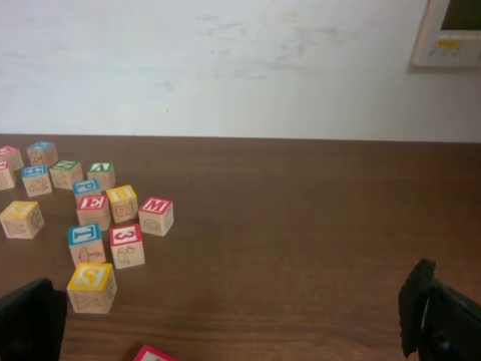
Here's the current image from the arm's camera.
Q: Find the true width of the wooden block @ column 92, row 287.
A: Close to 0.042 metres.
